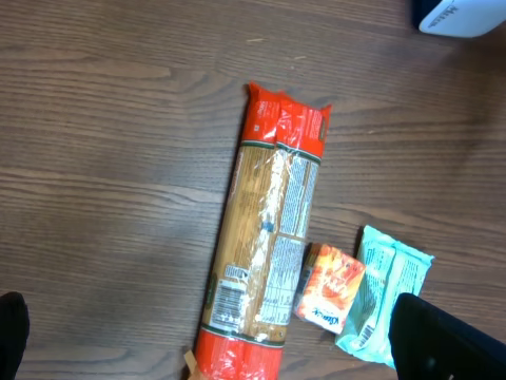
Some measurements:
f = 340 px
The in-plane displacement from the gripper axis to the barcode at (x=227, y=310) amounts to 0.02 m right and 0.17 m down.
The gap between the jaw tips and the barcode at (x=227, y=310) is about 0.23 m.
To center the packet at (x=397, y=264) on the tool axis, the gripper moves 0.20 m right and 0.15 m down.
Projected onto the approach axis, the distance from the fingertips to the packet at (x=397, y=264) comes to 0.21 m.
